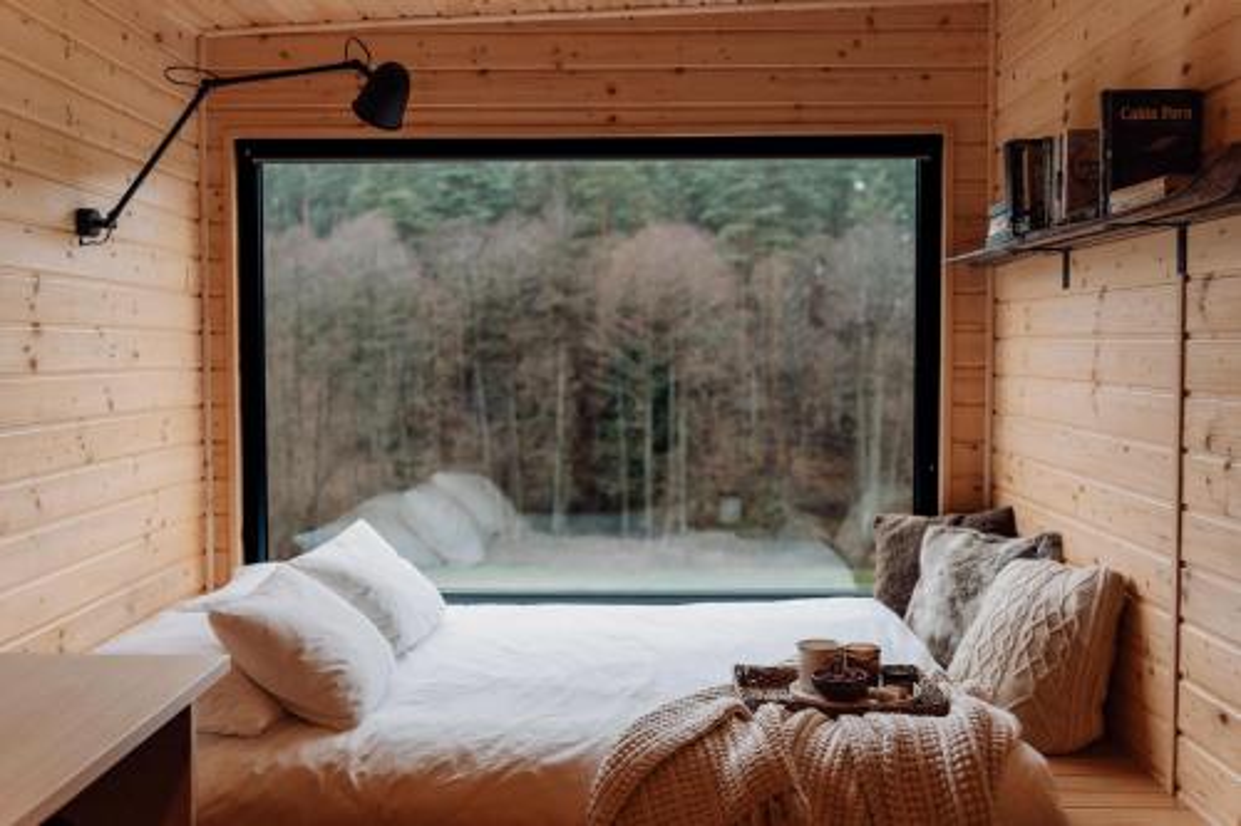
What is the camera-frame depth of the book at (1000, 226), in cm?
329.5
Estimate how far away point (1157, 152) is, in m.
2.520
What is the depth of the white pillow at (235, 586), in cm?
337.1
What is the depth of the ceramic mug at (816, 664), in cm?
252.0
